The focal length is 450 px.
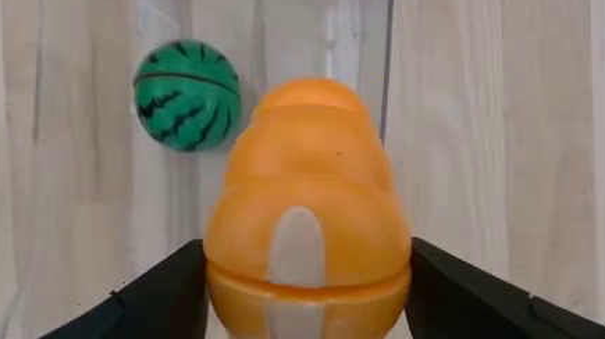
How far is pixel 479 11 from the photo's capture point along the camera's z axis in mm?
274

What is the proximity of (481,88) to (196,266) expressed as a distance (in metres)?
0.235

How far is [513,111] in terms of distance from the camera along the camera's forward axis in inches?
10.77

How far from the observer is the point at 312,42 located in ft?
0.919

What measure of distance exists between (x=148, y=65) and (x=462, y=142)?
183mm

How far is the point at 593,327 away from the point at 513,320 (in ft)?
0.035

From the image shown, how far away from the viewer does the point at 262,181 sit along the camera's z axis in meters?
0.078

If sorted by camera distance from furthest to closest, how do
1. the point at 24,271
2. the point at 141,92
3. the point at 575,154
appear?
the point at 24,271 > the point at 575,154 > the point at 141,92

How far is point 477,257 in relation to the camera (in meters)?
0.276

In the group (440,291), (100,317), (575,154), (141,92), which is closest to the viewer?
(100,317)

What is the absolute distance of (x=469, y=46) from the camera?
0.901 feet

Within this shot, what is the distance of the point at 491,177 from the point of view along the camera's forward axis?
27.5 cm

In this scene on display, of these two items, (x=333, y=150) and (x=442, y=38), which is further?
(x=442, y=38)

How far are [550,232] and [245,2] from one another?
22.8 cm

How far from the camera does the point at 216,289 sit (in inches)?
3.27

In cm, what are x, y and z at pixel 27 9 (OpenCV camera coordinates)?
(-18.9, -11.0, 29.3)

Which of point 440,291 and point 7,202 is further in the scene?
point 7,202

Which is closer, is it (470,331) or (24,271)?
(470,331)

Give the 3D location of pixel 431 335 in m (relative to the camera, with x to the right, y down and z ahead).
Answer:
(0.025, 0.033, 0.090)

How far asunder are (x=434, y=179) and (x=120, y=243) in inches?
8.08

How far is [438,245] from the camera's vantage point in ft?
0.911

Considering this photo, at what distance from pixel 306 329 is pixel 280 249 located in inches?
0.60

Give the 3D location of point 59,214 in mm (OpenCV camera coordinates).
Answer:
(-167, 31, 294)
